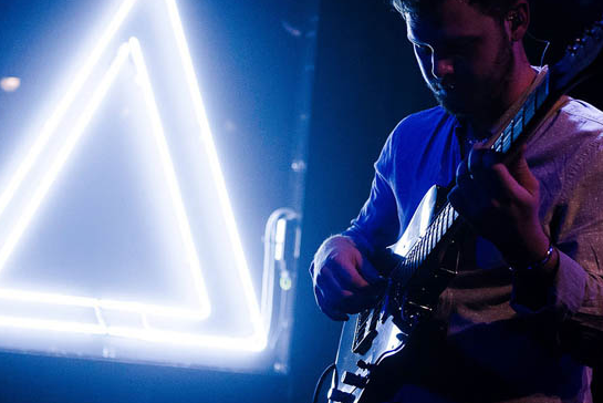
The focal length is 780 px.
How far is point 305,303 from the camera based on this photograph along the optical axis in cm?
378

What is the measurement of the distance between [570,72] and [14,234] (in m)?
2.65

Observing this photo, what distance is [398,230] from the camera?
233 centimetres

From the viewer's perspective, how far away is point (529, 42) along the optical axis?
3981 mm

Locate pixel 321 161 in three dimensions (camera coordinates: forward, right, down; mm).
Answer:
(3921, 100, -202)

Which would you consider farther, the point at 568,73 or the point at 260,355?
the point at 260,355

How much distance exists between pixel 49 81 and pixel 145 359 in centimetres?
132

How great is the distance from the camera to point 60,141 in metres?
3.51

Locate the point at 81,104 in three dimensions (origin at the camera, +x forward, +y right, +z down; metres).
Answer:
(3.56, -1.00, -0.44)

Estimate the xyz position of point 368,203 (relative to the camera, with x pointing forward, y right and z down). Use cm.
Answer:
(244, 21, 0)

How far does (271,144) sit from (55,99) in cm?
103

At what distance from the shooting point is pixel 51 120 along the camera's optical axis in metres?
3.47

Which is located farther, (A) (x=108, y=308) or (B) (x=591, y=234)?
(A) (x=108, y=308)

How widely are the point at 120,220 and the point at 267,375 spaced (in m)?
0.98

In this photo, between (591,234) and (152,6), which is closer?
(591,234)

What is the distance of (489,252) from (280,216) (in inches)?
84.5

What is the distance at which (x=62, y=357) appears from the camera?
3.36 metres

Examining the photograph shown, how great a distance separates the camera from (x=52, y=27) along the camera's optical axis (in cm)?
358

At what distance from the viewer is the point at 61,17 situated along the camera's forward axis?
3597 millimetres

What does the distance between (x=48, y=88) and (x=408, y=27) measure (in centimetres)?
211

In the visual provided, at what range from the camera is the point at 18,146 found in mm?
3472
